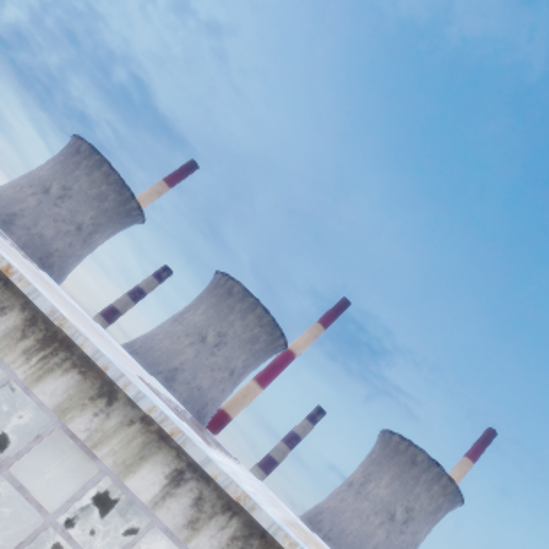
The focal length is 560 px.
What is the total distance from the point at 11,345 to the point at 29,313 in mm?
589

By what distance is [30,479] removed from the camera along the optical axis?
24412mm

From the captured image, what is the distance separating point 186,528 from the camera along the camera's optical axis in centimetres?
843

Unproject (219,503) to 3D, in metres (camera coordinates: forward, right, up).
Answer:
(8.59, -0.81, -3.59)

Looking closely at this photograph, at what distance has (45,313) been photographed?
383 inches

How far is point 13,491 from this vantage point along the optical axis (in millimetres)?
24206

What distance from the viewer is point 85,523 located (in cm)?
2348

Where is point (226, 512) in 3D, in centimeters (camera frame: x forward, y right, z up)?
(852, -71, -371)

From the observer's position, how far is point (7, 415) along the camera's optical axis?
25741mm

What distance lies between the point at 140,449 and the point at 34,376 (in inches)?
81.4

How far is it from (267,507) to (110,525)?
16882mm

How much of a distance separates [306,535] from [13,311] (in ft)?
22.5

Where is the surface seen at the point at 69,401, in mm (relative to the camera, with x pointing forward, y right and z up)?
(9435, -3128, -2097)

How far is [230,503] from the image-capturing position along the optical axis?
8582 millimetres

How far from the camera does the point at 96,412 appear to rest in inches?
368

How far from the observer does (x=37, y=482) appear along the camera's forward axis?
79.8 feet

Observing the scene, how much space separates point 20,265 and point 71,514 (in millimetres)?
15615
